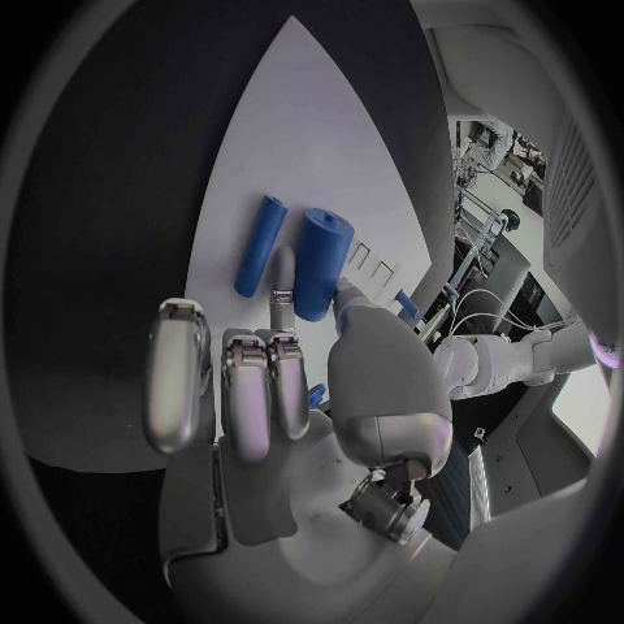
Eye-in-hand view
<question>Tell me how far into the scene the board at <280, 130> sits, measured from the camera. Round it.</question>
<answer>About 7 centimeters.</answer>
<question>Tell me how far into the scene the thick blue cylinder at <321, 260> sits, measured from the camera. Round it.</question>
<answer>About 10 centimeters.</answer>
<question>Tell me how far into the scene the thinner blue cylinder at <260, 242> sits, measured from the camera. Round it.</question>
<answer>About 9 centimeters.</answer>
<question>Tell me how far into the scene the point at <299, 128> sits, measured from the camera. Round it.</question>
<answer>About 8 centimeters.</answer>
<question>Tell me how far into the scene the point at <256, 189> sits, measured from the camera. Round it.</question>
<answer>About 8 centimeters.</answer>
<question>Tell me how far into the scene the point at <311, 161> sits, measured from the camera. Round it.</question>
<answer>About 9 centimeters.</answer>
